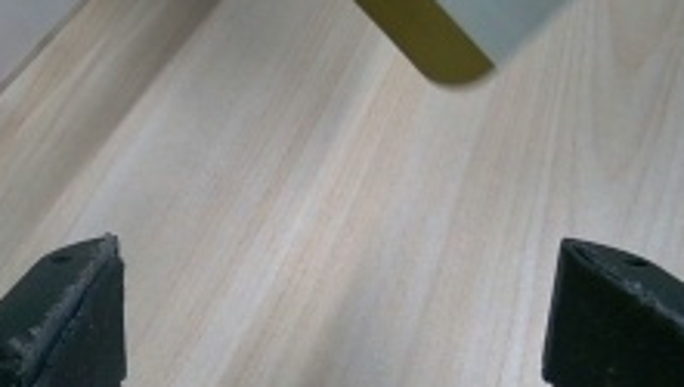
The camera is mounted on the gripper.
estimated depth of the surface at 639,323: 8.1 centimetres
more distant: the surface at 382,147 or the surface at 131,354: the surface at 382,147
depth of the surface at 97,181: 15.9 centimetres
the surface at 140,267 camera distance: 15.0 centimetres
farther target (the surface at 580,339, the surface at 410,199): the surface at 410,199
